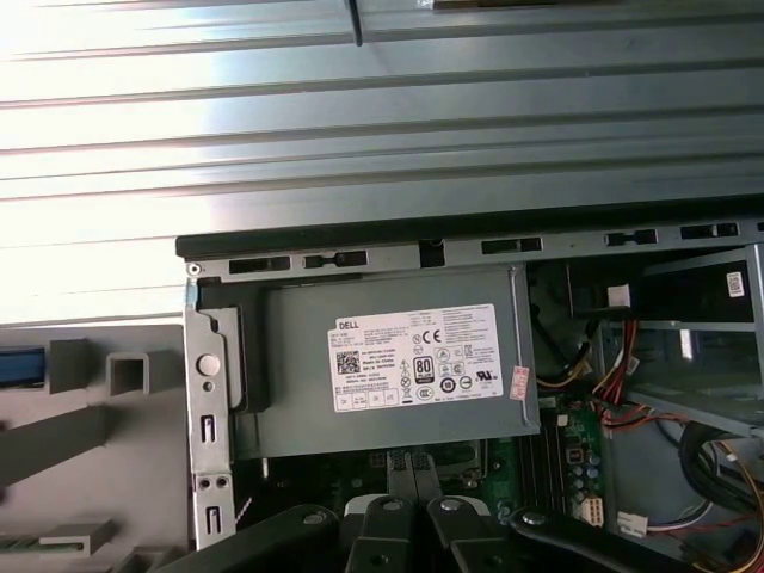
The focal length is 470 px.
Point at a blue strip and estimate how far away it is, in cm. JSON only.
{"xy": [24, 369], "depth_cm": 30.8}
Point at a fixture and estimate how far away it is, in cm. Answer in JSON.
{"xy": [54, 444], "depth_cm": 30.1}
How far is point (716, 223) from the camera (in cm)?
21.3
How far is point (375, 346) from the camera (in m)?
0.216
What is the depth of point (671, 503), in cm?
36.3
